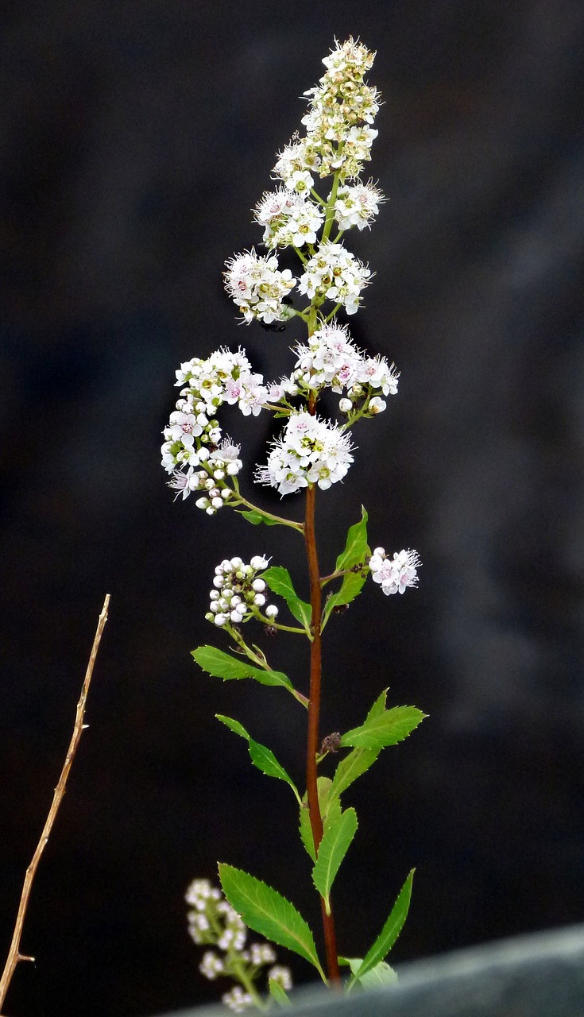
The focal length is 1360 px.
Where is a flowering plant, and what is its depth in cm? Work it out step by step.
Position in the image: (290, 473)
Edges: (283, 999), (340, 46)
Apparent span = sqrt((340 - 283)^2 + (999 - 46)^2) = 955 px
Physical span: about 24.9 cm
Distance from the camera = focal length * physical span / apparent span = 1360 * 24.9 / 955 = 35.5 cm
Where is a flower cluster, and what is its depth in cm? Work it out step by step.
Position in the image: (203, 427)
Edges: (199, 507), (227, 349)
Apparent span = sqrt((227 - 199)^2 + (507 - 349)^2) = 160 px
Physical span: about 4.1 cm
Distance from the camera = focal length * physical span / apparent span = 1360 * 4.1 / 160 = 34.8 cm
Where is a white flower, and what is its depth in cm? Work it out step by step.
Position in the image: (307, 454)
Edges: (257, 479), (348, 435)
Apparent span = sqrt((348 - 257)^2 + (479 - 435)^2) = 101 px
Physical span: about 2.5 cm
Distance from the camera = focal length * physical span / apparent span = 1360 * 2.5 / 101 = 33.7 cm
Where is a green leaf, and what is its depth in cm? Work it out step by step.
Position in the image: (388, 929)
Edges: (350, 987), (414, 870)
Apparent span = sqrt((414 - 350)^2 + (987 - 870)^2) = 133 px
Physical span: about 3.6 cm
Distance from the camera = focal length * physical span / apparent span = 1360 * 3.6 / 133 = 36.8 cm
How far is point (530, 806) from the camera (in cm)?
46.2
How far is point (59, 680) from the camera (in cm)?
46.7
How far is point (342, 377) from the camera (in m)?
0.34
